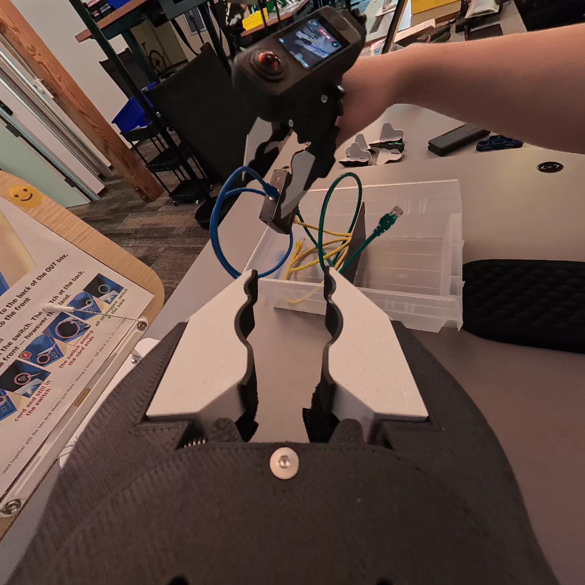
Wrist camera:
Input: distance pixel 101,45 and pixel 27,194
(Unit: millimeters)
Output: 1694 mm.
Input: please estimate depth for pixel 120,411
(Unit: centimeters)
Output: 6.4 cm.
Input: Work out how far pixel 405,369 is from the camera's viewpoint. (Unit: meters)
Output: 0.074 m.
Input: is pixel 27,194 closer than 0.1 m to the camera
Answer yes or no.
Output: No.
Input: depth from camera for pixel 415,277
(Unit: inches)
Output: 15.6 in.
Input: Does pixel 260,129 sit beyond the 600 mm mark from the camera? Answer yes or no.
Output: No.
